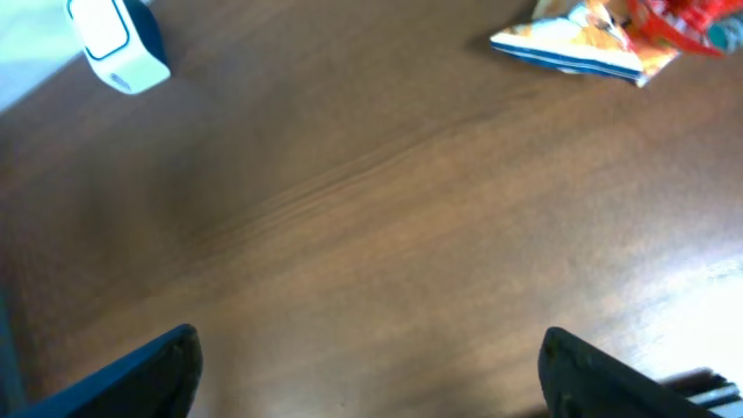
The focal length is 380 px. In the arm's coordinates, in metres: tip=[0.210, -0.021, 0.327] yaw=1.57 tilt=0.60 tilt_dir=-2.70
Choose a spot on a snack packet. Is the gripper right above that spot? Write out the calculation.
Snack packet: at (586, 41)
Going straight down, the gripper lands at: (455, 272)
Error right in the image ≈ 0.128 m
Error up in the image ≈ 0.216 m
Image right, in the arm's axes = (cos(yaw), sin(yaw)) = (cos(1.57), sin(1.57)) = (0.001, 1.000)
Image up, in the arm's axes = (-sin(yaw), cos(yaw)) = (-1.000, 0.001)
Move = error right × image right + error up × image up = 0.128 × (0.001, 1.000) + 0.216 × (-1.000, 0.001) = (-0.216, 0.128) m
New position = tip + move = (0.210, -0.021) + (-0.216, 0.128) = (-0.006, 0.107) m
Length of the move = √((-0.216)² + 0.128²) = 0.251 m
Lined up (within 0.02 m)? 0.251 ≥ 0.02, so no
